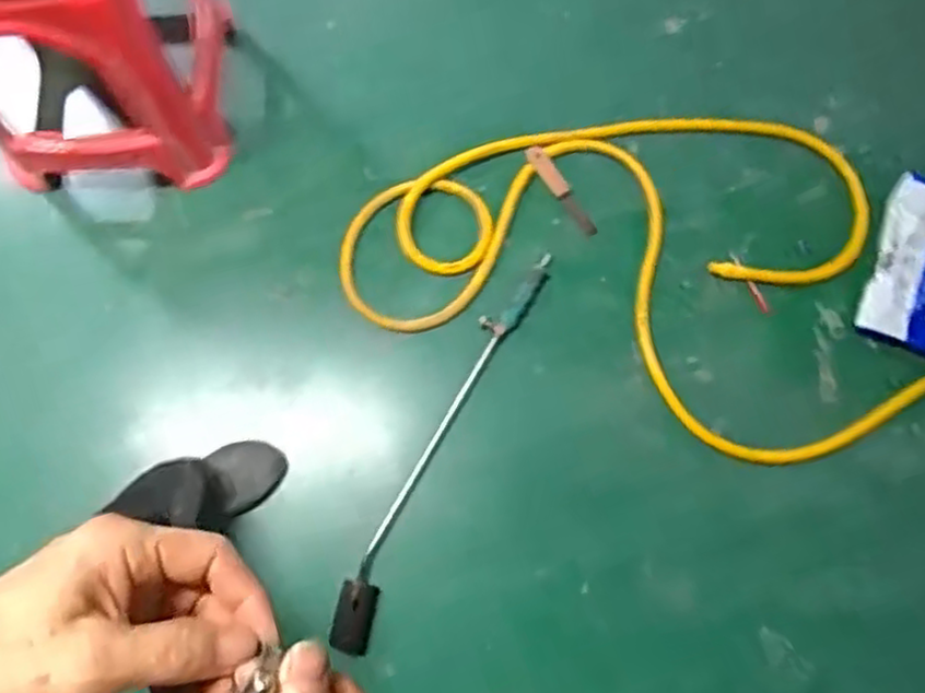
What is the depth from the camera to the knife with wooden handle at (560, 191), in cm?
134.5
